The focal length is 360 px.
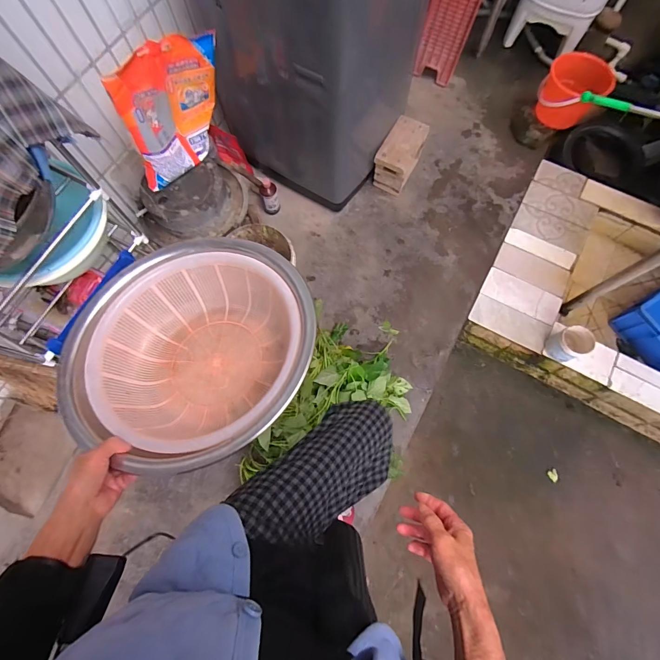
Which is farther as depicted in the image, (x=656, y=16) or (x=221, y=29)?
(x=656, y=16)

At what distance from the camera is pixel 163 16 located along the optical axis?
1049 millimetres

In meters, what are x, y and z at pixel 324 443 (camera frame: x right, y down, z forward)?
(-0.009, 0.192, 0.605)

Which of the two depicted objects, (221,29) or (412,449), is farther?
(412,449)

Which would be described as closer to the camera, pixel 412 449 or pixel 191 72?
pixel 191 72

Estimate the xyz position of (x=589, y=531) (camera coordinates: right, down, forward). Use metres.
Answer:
(0.954, 0.743, 1.312)

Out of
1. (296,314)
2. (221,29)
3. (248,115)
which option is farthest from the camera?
(248,115)

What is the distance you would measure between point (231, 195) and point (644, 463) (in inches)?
71.40

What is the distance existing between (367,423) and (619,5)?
194.0cm

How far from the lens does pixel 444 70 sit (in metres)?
1.547

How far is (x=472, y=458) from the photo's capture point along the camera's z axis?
138.8 cm

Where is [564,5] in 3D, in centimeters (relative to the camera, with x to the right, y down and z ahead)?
(90.0, -124.7, 137.1)

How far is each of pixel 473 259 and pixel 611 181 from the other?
69.6cm

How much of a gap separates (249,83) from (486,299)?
1.098m

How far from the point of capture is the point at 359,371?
3.751 feet

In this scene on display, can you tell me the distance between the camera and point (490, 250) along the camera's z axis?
1.404 m

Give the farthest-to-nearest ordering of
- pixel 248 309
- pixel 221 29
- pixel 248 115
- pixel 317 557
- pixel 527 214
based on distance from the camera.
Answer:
pixel 527 214 > pixel 248 115 > pixel 221 29 > pixel 248 309 > pixel 317 557

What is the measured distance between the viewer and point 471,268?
1387 mm

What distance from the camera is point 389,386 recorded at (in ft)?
4.062

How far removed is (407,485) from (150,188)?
4.533 feet

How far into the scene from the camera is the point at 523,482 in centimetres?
135.9

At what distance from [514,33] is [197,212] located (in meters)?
1.551

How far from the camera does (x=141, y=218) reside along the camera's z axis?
4.111 feet
